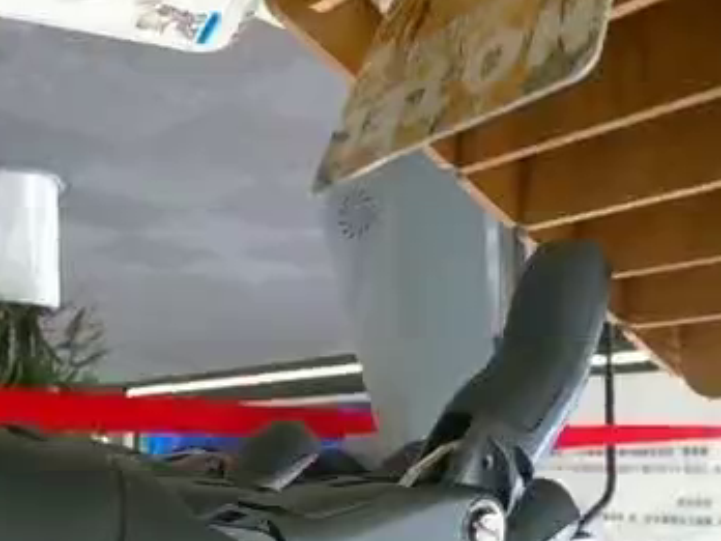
**Question:** The card at (487, 7) — depth?
(A) 10.1 inches
(B) 19.5 inches
(C) 37.9 inches
(D) 5.2 inches
**Answer:** (D) 5.2 inches

**Question:** Can you tell if the spot at (531, 166) is more than 4 inches away from the camera?
(A) Yes
(B) No
**Answer:** (A) Yes

**Question:** what depth is the spot at (719, 166) at
(A) 14.4 inches
(B) 7.4 inches
**Answer:** (B) 7.4 inches

**Question:** Is the spot at (701, 123) nearer the camera than the spot at (661, 251), or is it the reverse?
(A) the spot at (661, 251)
(B) the spot at (701, 123)
**Answer:** (B) the spot at (701, 123)

**Question:** What's the distance to the spot at (392, 245) from the camera position?
(A) 82.0 inches
(B) 55.0 inches
**Answer:** (B) 55.0 inches

**Question:** Distance of the spot at (612, 185) from the lens?
(A) 8.2 inches
(B) 3.9 inches
(C) 1.8 inches
**Answer:** (A) 8.2 inches

**Question:** If I drew a straight line from the spot at (661, 251) to the card at (487, 7), how long would it be?
(A) 4.5 inches
(B) 2.7 inches
**Answer:** (A) 4.5 inches

**Question:** Estimate the distance from the camera to the spot at (479, 173).
(A) 8.9 inches
(B) 14.8 inches
**Answer:** (A) 8.9 inches

